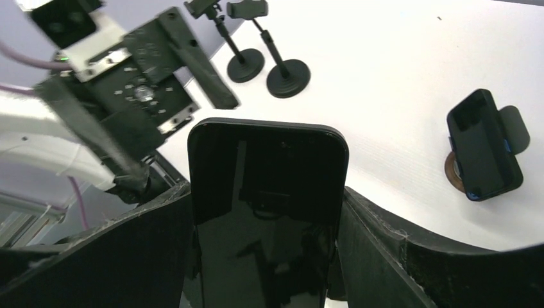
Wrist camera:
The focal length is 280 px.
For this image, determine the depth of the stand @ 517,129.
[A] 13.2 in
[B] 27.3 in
[A]

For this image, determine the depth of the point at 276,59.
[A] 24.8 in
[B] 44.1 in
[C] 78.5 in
[A]

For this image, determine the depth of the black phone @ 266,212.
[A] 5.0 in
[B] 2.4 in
[A]

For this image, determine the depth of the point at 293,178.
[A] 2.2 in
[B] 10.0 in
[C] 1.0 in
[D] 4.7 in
[D]

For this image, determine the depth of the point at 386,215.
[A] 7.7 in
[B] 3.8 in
[B]

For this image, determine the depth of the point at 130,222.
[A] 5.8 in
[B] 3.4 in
[B]

